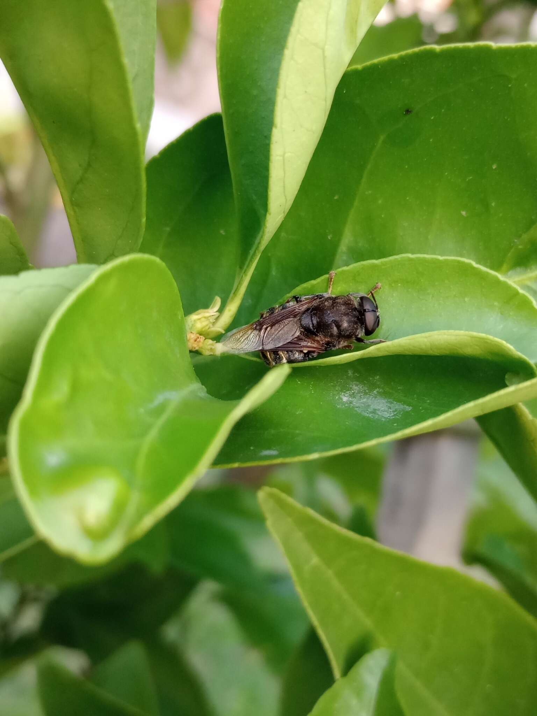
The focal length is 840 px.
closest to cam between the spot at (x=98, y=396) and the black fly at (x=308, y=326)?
The spot at (x=98, y=396)

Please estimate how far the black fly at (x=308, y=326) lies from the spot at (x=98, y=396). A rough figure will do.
38 mm

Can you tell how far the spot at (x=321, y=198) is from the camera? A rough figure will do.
52 mm

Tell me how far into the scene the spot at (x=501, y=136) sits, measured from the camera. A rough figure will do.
50 mm

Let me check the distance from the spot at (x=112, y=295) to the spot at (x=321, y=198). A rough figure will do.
17 mm

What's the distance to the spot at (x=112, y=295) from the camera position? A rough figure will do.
41 mm

